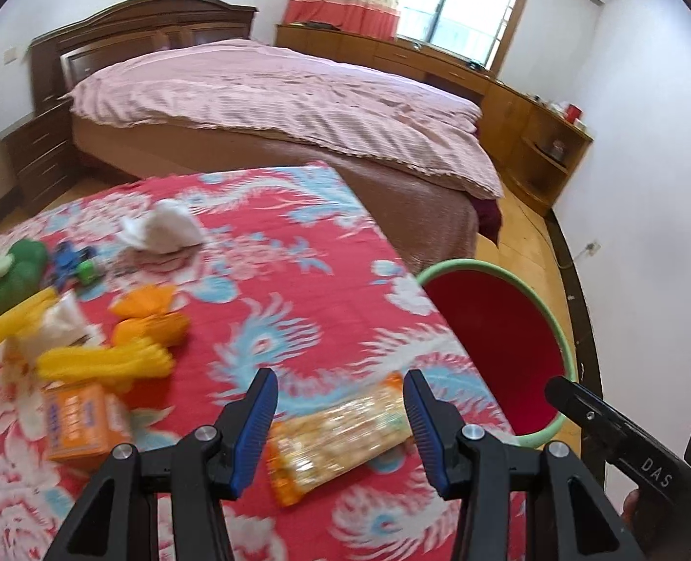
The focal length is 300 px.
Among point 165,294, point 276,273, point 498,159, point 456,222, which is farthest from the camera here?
point 498,159

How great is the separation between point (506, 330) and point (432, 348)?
228mm

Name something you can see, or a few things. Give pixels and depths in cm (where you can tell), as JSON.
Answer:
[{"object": "orange box", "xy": [80, 428]}, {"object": "table", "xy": [299, 287], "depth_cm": 25.3}, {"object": "clear snack packet", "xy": [339, 439]}, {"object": "white crumpled tissue", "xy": [163, 226], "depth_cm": 21.7}, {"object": "red bin", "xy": [498, 347], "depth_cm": 41.4}]

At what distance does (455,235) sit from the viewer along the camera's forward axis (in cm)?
72.2

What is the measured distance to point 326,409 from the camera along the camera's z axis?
0.187m

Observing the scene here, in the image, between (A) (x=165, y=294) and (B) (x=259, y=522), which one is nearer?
(B) (x=259, y=522)

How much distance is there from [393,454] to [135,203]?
369 millimetres

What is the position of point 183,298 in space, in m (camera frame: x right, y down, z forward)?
(-0.132, 0.013, 0.219)

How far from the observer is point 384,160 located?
0.684 metres

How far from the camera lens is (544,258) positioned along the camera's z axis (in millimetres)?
1570

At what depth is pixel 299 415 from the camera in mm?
179

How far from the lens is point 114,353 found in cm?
12.6

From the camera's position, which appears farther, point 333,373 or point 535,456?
point 333,373

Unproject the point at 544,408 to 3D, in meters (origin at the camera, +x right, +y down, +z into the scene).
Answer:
(0.246, 0.153, 0.284)

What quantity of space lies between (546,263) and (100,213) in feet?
6.520

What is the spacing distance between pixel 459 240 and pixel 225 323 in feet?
2.160

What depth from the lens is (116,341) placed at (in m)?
0.162

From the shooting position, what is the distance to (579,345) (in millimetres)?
1090
